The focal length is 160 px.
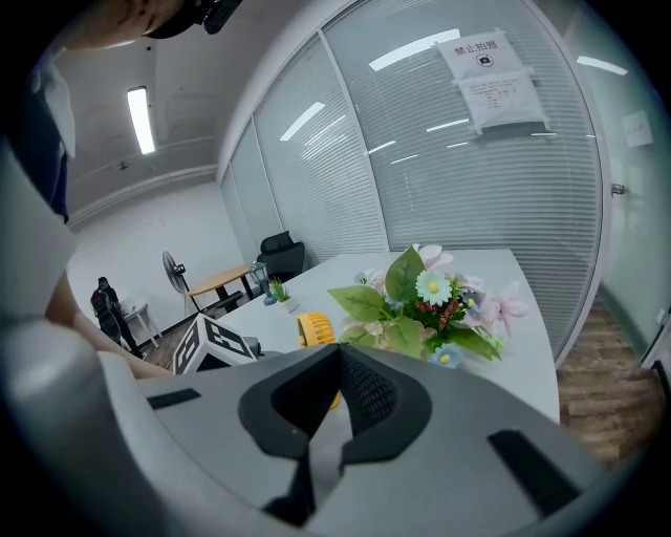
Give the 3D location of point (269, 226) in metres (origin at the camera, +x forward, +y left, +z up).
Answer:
(1.726, 0.798, 0.474)

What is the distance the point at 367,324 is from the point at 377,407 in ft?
0.301

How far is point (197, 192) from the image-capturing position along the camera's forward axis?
2.434 metres

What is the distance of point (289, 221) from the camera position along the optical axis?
1.425 m

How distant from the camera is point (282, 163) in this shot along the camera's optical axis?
1.182 m

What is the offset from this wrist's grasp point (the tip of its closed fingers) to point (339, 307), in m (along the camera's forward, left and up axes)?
(0.377, -0.008, -0.074)

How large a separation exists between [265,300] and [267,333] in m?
0.228

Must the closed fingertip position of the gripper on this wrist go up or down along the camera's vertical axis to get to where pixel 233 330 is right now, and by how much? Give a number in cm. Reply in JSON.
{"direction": "down", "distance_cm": 2.6}

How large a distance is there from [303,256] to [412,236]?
35.57 inches

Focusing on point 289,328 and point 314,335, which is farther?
point 289,328

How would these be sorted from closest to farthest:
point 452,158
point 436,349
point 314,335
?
1. point 436,349
2. point 314,335
3. point 452,158

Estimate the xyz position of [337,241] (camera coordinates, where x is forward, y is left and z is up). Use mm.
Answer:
(1124, 13, 180)

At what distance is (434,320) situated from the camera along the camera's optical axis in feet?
0.509

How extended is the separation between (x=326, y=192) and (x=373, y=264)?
0.610 meters

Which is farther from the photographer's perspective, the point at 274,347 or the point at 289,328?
the point at 289,328

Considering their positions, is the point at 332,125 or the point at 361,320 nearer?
the point at 361,320

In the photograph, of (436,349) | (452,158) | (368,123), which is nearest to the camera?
(436,349)

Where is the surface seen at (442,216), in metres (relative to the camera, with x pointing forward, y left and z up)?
(0.633, -0.474, 0.230)

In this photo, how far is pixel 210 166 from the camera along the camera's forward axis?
7.366ft

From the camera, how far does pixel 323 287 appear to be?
25.88 inches

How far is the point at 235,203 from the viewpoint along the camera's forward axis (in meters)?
2.315

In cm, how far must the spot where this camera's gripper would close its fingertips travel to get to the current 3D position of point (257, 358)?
12.7

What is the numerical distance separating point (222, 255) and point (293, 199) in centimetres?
262.4

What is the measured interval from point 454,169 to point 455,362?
74.5 cm

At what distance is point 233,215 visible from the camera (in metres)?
2.613

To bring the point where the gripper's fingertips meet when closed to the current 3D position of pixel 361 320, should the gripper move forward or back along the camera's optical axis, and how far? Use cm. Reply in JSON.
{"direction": "forward", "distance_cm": 4.9}

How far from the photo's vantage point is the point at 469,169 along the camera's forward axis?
1.582ft
